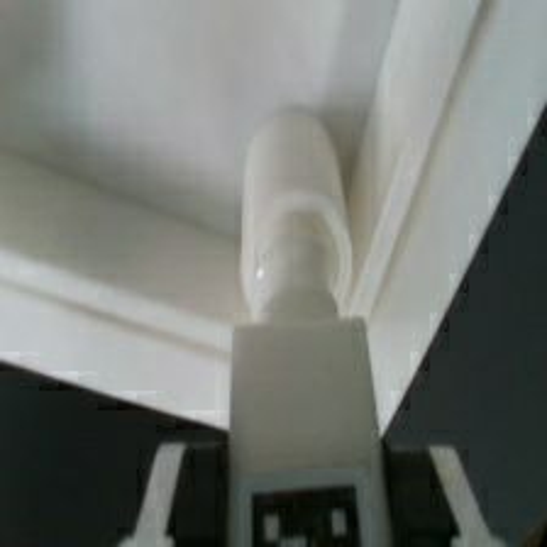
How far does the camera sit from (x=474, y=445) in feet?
0.652

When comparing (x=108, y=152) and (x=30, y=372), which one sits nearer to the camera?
(x=108, y=152)

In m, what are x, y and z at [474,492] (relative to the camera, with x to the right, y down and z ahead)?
(0.110, 0.070, 0.215)

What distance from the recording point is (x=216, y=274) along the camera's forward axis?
132 millimetres

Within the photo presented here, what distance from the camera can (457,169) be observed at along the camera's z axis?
0.104 m

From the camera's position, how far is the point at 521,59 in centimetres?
9.3

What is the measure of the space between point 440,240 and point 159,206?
3.63 inches

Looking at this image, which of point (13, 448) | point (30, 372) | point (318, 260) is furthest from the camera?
point (13, 448)

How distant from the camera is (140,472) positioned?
0.654ft

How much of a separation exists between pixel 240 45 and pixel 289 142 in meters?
0.023

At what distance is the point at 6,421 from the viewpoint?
0.182 m

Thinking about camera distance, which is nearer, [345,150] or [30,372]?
[345,150]

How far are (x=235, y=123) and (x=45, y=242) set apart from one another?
0.061 meters

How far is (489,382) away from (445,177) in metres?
0.102

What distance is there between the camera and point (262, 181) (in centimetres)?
9.9

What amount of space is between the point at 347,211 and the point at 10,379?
0.153 metres

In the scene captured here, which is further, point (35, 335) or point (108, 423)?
point (108, 423)

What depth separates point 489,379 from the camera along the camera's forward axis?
17.9 centimetres

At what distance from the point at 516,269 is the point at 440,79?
0.275 feet

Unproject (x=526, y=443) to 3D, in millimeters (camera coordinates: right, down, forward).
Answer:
(128, 51, 199)

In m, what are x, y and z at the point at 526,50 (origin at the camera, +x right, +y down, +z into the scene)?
(0.059, -0.029, 0.092)

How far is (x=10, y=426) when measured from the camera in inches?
7.22

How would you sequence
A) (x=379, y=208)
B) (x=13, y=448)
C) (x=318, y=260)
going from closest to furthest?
1. (x=318, y=260)
2. (x=379, y=208)
3. (x=13, y=448)
